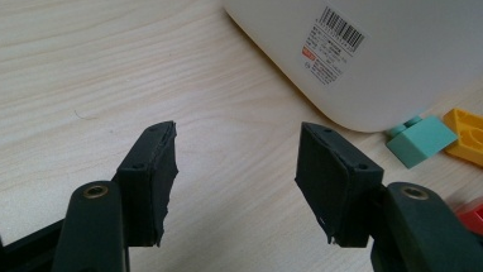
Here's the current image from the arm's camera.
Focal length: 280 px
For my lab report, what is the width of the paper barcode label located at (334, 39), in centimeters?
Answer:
2.7
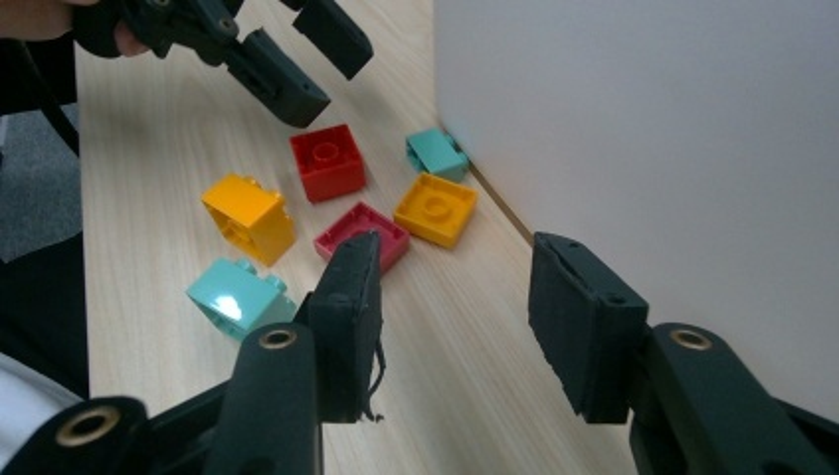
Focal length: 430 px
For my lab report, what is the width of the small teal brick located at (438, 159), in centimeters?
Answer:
3.4
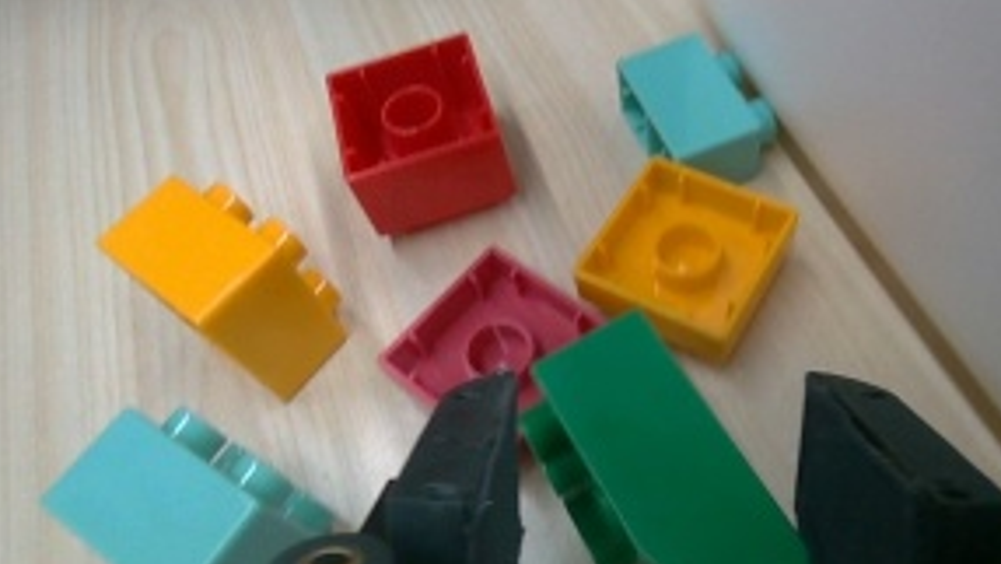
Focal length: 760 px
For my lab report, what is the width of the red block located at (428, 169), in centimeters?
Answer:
3.1
